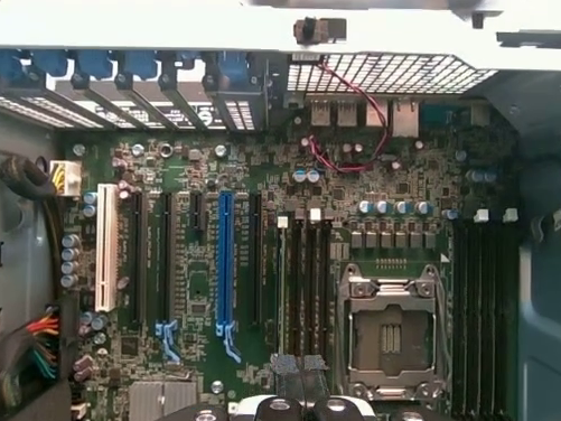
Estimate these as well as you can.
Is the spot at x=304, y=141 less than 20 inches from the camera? yep
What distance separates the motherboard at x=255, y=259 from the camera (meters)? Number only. 0.306
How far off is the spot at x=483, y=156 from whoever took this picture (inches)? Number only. 12.4
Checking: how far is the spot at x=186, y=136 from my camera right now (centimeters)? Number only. 31.1
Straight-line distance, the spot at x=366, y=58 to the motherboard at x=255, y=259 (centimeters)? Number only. 15.4
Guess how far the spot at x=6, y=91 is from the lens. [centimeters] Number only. 20.5
